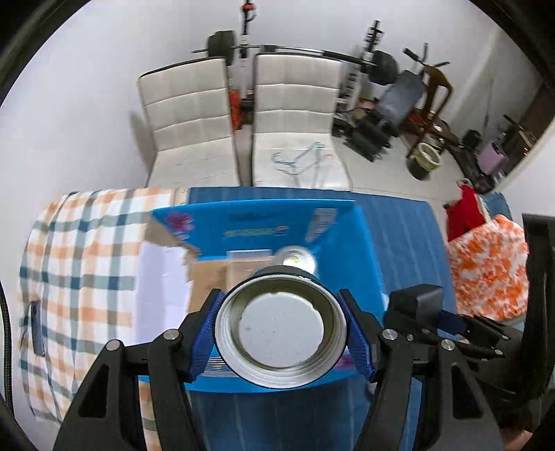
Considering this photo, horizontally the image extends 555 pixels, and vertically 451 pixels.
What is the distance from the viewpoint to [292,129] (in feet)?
3.293

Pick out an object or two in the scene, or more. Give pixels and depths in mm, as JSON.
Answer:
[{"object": "jar", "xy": [280, 335], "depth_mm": 94}]

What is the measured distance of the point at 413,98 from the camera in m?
1.253

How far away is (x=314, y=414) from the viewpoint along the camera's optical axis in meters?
0.271

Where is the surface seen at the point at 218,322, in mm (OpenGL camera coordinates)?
(-29, -41, -93)

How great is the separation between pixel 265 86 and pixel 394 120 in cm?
118.0

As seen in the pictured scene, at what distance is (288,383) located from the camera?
0.089 meters

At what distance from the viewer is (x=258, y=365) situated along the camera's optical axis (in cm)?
9.3

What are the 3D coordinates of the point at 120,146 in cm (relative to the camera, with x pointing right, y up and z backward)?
(-78.4, 44.0, -76.1)

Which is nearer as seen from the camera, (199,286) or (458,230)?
(199,286)

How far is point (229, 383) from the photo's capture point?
204 millimetres

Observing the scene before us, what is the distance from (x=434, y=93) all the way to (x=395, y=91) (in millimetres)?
363

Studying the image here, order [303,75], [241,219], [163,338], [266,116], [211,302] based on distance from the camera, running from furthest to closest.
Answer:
1. [266,116]
2. [303,75]
3. [241,219]
4. [211,302]
5. [163,338]

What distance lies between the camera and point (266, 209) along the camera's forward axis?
31.1 cm

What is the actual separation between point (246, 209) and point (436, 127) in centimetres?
204.7

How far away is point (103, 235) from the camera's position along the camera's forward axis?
1.230ft

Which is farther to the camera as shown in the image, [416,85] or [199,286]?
[416,85]

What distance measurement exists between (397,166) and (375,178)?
360mm
